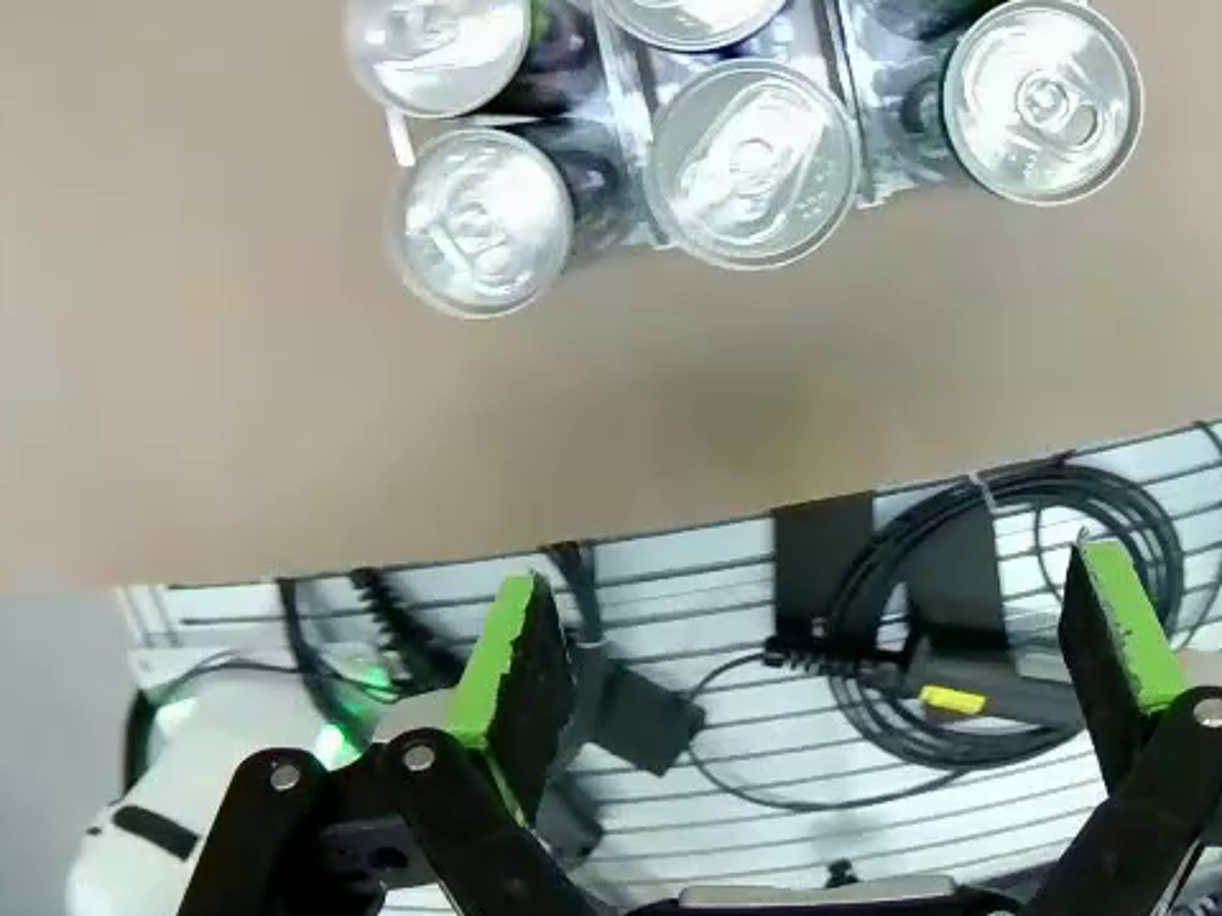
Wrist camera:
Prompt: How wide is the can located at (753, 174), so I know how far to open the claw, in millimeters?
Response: 50 mm.

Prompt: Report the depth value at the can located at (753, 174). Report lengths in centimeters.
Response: 22 cm.

